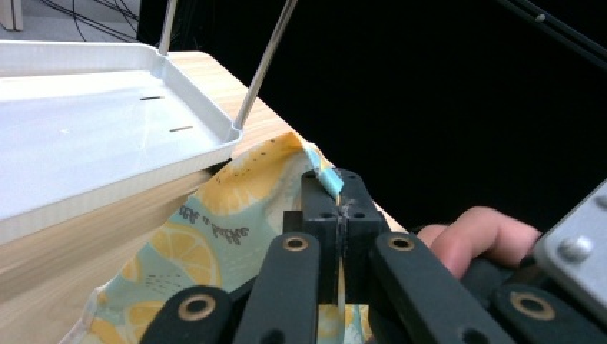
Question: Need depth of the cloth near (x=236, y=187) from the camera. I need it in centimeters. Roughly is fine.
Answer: 14cm

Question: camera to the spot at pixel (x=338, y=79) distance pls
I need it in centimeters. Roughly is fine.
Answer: 101cm

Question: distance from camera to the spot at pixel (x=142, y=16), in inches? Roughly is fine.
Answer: 53in

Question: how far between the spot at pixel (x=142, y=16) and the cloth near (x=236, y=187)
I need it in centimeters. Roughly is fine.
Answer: 154cm

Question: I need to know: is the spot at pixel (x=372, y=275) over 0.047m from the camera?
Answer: Yes

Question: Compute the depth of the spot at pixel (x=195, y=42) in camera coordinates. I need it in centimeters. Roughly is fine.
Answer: 127cm

